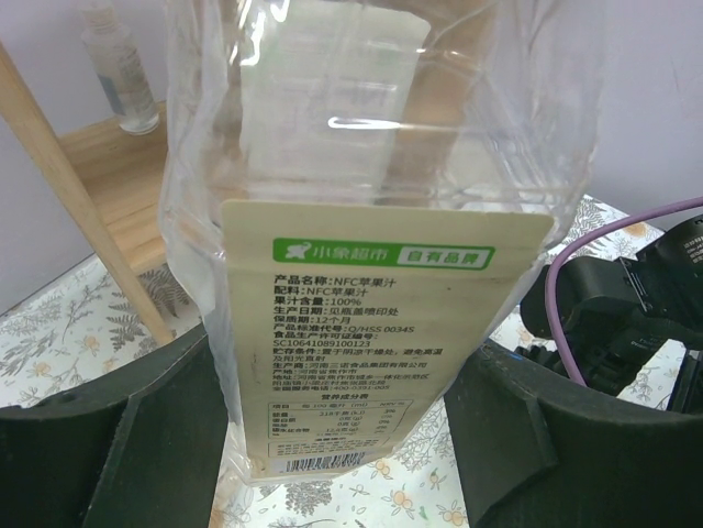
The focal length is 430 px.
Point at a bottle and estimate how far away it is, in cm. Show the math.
Pixel: (108, 39)
Edge pixels: (97, 73), (139, 55)
Apparent span = √((139 - 97)² + (73 - 55)²) = 46 px
True span ≈ 4.0 cm
Distance = focal length × true span / apparent span = 430 × 4.0 / 46 = 37.4 cm
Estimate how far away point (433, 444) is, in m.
0.47
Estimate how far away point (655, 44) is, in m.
0.57
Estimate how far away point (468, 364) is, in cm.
10.9
